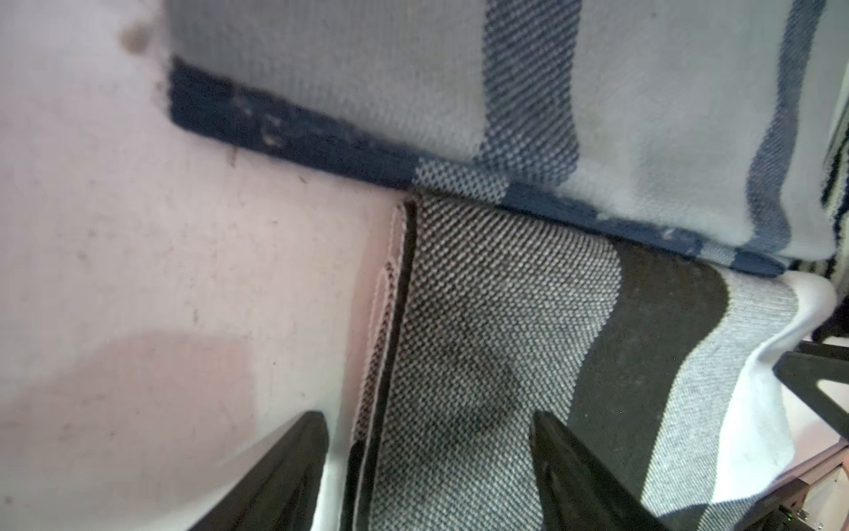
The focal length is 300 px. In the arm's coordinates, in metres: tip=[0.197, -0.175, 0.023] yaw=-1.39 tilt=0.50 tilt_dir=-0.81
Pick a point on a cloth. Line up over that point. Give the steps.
Cloth: pixel (635, 120)
Where the gripper would land: (425, 429)
Error right in the picture ≈ 0.068 m
Error up in the picture ≈ 0.090 m
Picture right, in the arm's axes = (cos(yaw), sin(yaw)) = (cos(-1.39), sin(-1.39)) = (0.180, -0.984)
Picture up, in the arm's axes = (-sin(yaw), cos(yaw)) = (0.984, 0.180)
Move = error right × picture right + error up × picture up = 0.068 × (0.180, -0.984) + 0.090 × (0.984, 0.180) = (0.101, -0.051) m
Goal = tip + move = (0.197, -0.175) + (0.101, -0.051) = (0.298, -0.226) m
Distance to move = √(0.101² + (-0.051)²) = 0.113 m
Lined up to begin with (within 0.02 m)? 0.113 ≥ 0.02, so no
